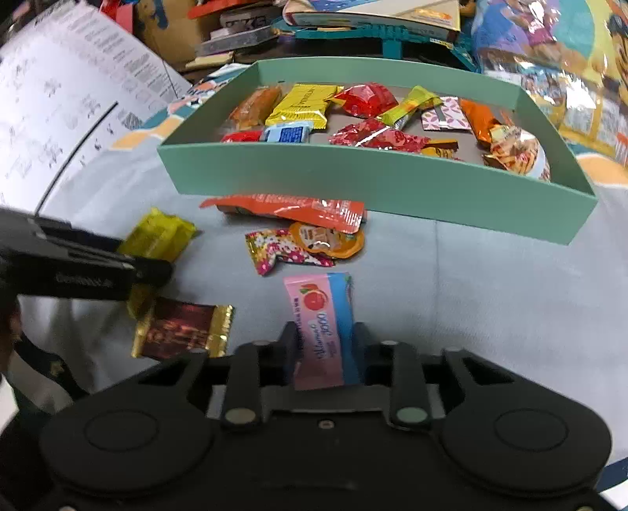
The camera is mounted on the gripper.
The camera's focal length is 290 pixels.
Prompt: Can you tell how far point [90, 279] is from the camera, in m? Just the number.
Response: 0.110

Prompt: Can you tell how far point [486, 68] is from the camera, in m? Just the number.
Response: 0.339

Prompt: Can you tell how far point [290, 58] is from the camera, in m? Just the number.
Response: 0.339

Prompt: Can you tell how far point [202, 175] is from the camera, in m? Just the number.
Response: 0.238

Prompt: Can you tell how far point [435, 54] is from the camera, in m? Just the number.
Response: 0.451

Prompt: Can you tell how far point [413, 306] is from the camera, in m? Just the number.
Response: 0.180

